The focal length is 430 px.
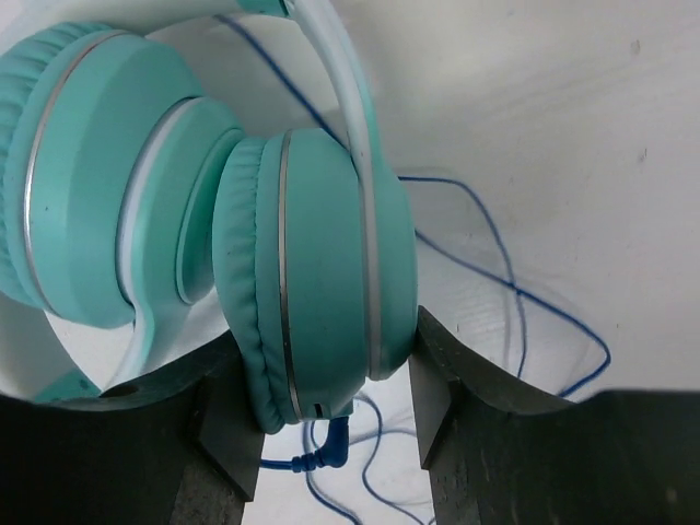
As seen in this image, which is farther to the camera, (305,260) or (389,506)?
(389,506)

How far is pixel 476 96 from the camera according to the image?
0.160 m

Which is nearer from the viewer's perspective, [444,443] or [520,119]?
[444,443]

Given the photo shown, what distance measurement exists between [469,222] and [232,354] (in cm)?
11.1

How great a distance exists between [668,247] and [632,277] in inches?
0.71

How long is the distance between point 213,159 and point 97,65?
0.035m

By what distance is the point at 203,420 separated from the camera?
0.239 ft

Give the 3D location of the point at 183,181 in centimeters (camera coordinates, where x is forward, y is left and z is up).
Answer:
(11.1, 4.6, 2.0)

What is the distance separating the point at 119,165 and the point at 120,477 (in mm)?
78

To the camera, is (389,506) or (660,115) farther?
(389,506)

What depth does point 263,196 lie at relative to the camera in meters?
0.103

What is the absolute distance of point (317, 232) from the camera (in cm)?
10.2

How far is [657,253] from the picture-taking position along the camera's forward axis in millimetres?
176

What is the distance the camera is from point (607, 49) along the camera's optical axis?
15.4 centimetres

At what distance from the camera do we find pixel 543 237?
17.5cm

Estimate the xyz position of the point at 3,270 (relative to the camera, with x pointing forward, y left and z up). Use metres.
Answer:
(0.111, 0.093, -0.003)

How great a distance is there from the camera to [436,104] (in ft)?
0.527
